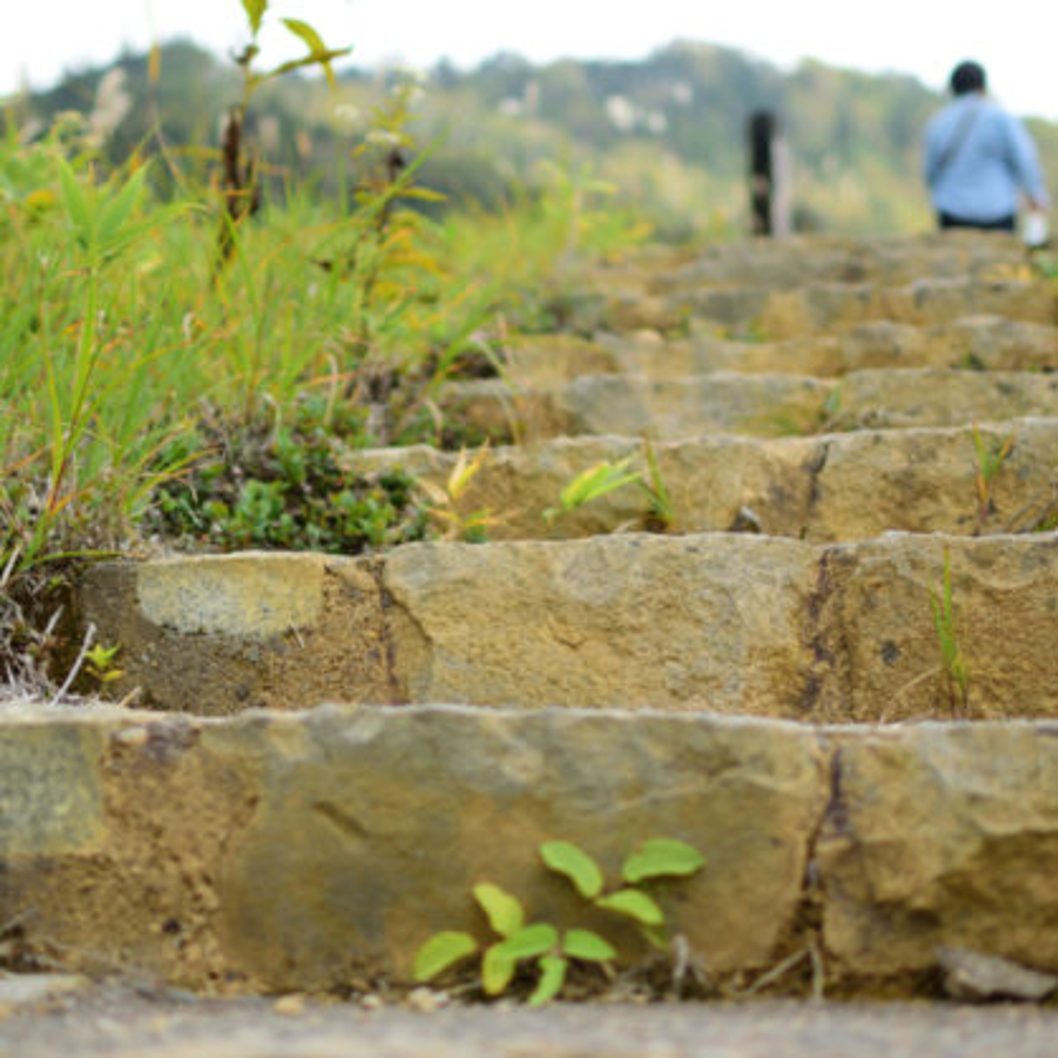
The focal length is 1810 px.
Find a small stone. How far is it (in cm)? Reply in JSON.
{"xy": [990, 978], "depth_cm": 106.8}
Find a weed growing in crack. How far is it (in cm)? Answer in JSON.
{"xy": [553, 937], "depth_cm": 109.0}
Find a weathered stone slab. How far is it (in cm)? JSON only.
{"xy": [358, 836], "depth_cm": 113.2}
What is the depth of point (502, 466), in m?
1.69
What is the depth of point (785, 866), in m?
1.11
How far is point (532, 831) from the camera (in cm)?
111.7
